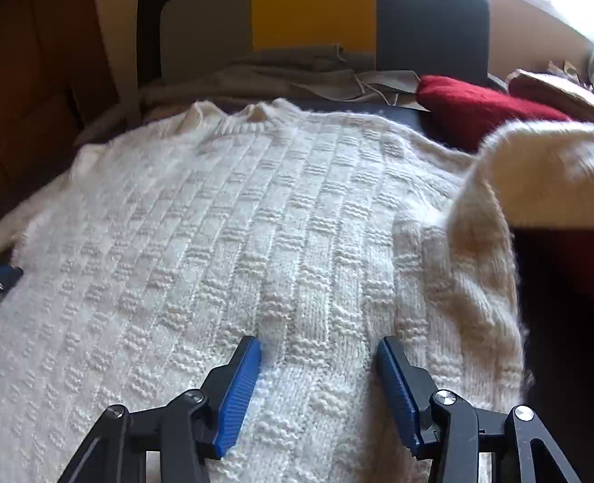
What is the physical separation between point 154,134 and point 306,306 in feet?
0.95

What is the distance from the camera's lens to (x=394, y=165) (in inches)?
7.55

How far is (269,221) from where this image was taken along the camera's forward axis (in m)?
0.17

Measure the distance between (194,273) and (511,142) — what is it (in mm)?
189

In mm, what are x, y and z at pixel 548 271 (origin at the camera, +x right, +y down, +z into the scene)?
(170, 16, 131)

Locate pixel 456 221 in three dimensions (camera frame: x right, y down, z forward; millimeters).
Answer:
(81, -12, 127)

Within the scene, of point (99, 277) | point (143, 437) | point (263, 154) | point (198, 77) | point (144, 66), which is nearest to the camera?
point (143, 437)

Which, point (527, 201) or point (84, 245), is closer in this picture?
point (527, 201)

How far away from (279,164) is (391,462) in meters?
0.20

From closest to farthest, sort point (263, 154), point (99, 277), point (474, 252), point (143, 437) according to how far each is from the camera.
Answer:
point (143, 437) → point (474, 252) → point (99, 277) → point (263, 154)

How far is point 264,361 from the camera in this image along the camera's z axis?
0.12m

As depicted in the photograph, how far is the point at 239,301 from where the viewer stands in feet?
0.44

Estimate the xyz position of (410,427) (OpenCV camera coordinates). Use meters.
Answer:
(0.032, 0.053, 0.062)

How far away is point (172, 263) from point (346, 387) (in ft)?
0.39

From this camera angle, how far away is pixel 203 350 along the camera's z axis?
121 millimetres

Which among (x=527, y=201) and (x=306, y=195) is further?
(x=306, y=195)

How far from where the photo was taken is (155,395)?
10.5 cm

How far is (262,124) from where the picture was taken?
0.26 metres

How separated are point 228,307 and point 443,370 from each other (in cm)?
10.4

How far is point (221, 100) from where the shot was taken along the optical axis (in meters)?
0.62

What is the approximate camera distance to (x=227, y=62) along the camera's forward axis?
2.509ft

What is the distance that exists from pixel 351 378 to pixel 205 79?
835 mm

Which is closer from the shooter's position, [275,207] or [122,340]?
[122,340]
